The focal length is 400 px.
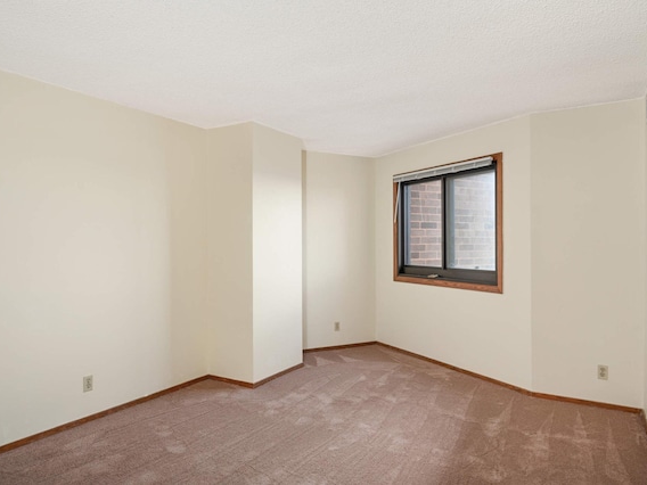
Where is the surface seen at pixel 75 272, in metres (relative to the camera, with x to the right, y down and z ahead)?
(-1.71, 0.21, 2.74)

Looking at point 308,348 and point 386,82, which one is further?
point 308,348

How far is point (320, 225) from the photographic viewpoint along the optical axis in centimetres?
459

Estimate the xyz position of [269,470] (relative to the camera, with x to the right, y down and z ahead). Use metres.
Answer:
(-0.30, 1.26, 2.21)

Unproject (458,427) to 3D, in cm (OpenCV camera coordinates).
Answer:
(91, 125, 271)

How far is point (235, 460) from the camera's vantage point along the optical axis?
232cm

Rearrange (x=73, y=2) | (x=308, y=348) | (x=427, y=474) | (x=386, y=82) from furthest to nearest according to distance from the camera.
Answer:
(x=308, y=348), (x=386, y=82), (x=427, y=474), (x=73, y=2)

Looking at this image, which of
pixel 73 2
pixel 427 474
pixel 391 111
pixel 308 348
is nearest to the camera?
pixel 73 2

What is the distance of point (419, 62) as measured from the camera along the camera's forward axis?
229 cm

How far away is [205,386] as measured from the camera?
350cm

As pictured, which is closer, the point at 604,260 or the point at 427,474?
the point at 427,474

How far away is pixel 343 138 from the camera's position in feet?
13.1

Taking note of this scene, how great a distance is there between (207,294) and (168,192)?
0.99 metres

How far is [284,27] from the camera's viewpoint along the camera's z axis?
192 cm

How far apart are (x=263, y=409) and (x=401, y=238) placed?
2508 mm

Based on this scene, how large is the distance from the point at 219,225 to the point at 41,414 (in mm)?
1876

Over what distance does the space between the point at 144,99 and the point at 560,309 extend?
352 cm

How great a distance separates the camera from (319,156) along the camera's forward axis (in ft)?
15.1

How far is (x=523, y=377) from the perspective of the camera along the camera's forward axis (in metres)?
3.31

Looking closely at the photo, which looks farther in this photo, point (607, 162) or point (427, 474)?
point (607, 162)

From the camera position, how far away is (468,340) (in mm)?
3780

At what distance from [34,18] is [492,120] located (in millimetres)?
3187

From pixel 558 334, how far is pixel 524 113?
1.77m
